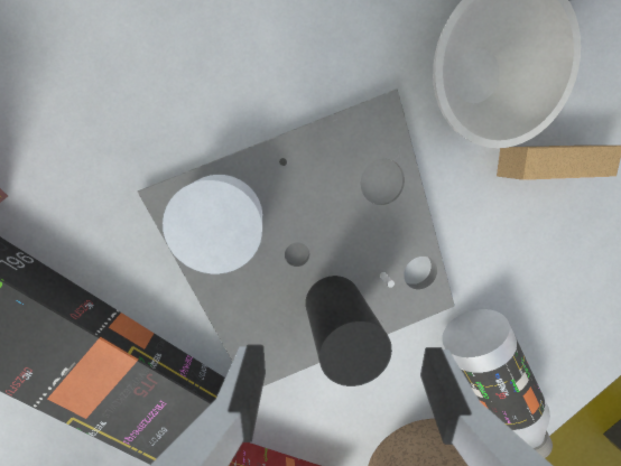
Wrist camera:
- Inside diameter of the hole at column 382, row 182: 29 mm
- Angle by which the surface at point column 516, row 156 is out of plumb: 0 degrees
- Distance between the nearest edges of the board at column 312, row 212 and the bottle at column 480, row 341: 17 mm
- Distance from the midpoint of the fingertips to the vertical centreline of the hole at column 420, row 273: 79 mm
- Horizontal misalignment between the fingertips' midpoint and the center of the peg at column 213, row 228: 67 mm
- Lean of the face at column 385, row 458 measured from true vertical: 5 degrees
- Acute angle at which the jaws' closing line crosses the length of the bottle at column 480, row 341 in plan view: 57 degrees
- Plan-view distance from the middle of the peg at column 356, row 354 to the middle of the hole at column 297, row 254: 43 mm
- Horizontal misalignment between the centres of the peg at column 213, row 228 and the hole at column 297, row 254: 53 mm
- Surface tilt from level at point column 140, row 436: 0 degrees
